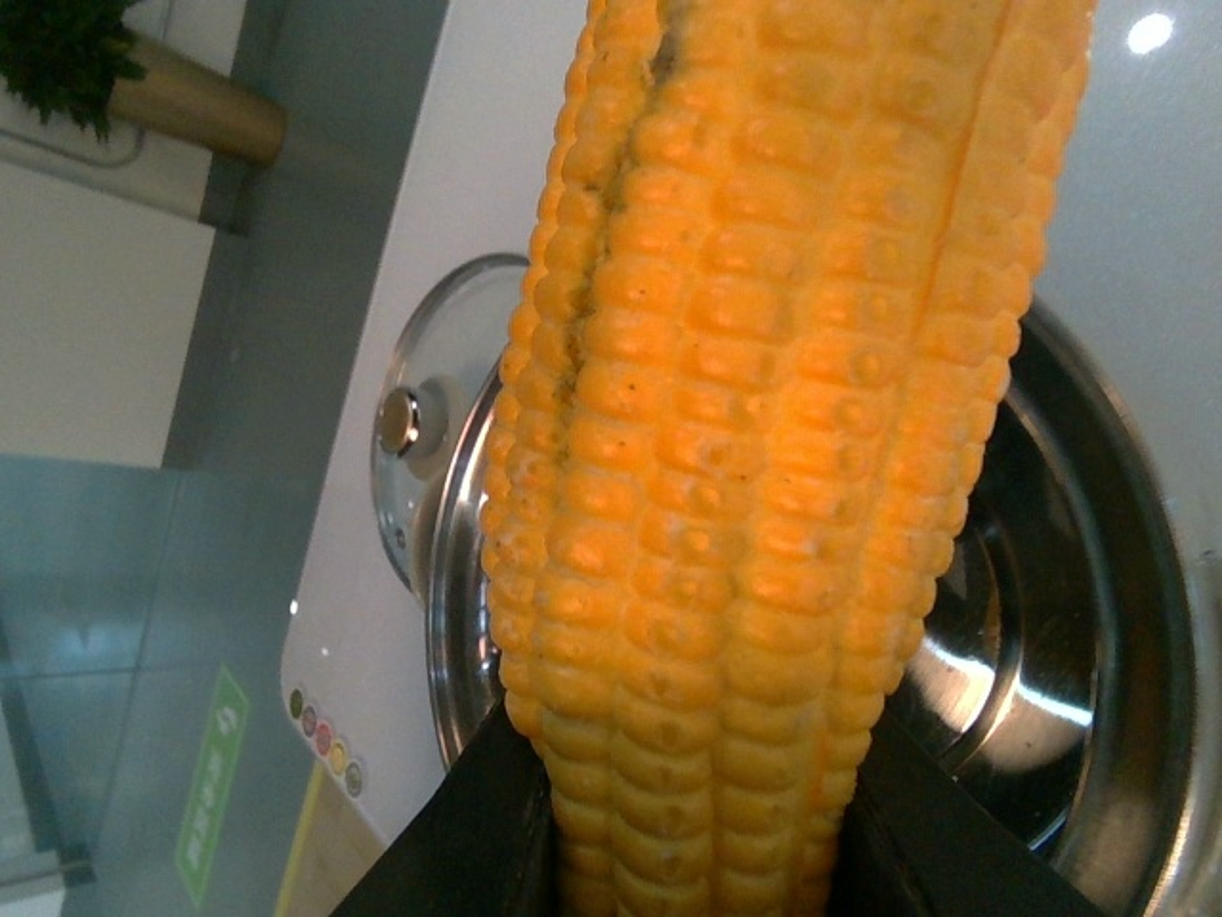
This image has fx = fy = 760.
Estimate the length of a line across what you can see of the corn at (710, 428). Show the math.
Real span ≈ 4.5 cm
Opposite edges: (503, 381), (970, 488)
Span in pixels = √((970 − 503)² + (488 − 381)²) = 479 px
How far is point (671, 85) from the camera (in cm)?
6.2
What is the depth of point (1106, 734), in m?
0.151
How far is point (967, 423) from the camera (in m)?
0.066
